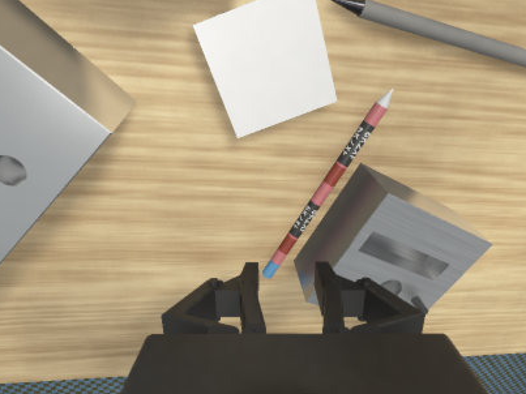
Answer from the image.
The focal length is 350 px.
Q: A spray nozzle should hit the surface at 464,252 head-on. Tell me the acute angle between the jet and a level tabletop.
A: 90 deg
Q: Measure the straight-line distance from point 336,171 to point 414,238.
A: 2 inches
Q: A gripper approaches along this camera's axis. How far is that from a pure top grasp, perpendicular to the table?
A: 29 deg
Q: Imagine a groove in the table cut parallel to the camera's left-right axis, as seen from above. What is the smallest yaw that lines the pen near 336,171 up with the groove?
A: 61 deg
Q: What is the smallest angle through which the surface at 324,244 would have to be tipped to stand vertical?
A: 0 deg
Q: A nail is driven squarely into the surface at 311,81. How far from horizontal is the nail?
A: 90 deg
